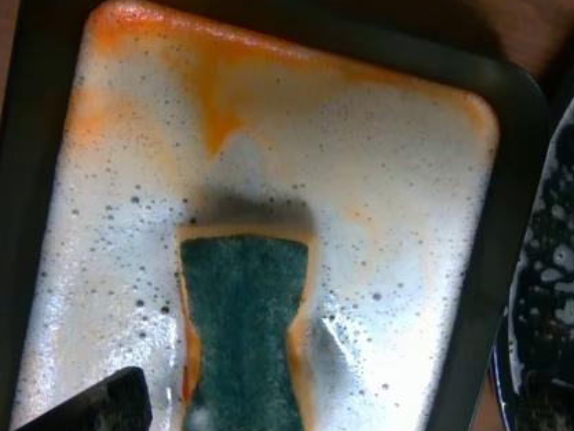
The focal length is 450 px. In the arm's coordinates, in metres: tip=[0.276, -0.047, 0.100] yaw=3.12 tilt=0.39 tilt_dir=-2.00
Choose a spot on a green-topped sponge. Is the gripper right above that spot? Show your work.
Green-topped sponge: pixel (244, 340)
Spot straight below the gripper: (298, 302)
Error right in the picture: about -0.021 m
Error up in the picture: about -0.013 m
Picture right, in the arm's axes = (cos(yaw), sin(yaw)) = (cos(3.12), sin(3.12)) = (-1.000, 0.022)
Picture up, in the arm's axes = (-sin(yaw), cos(yaw)) = (-0.022, -1.000)
Move = error right * picture right + error up * picture up = -0.021 * (-1.000, 0.022) + (-0.013) * (-0.022, -1.000) = (0.021, 0.013) m
New position = tip + move = (0.276, -0.047) + (0.021, 0.013) = (0.297, -0.034) m
Length of the move = sqrt(0.021^2 + 0.013^2) = 0.025 m
Lined up (within 0.02 m)? 0.025 >= 0.02, so no
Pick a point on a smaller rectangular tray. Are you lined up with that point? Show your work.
Smaller rectangular tray: pixel (7, 262)
Spot straight below the gripper: (298, 302)
Error right in the picture: about -0.112 m
Error up in the picture: about 0.015 m
Picture right, in the arm's axes = (cos(yaw), sin(yaw)) = (cos(3.12), sin(3.12)) = (-1.000, 0.022)
Picture up, in the arm's axes = (-sin(yaw), cos(yaw)) = (-0.022, -1.000)
Move = error right * picture right + error up * picture up = -0.112 * (-1.000, 0.022) + 0.015 * (-0.022, -1.000) = (0.112, -0.017) m
New position = tip + move = (0.276, -0.047) + (0.112, -0.017) = (0.388, -0.064) m
Length of the move = sqrt(0.112^2 + (-0.017)^2) = 0.113 m
Lined up (within 0.02 m)? 0.113 >= 0.02, so no
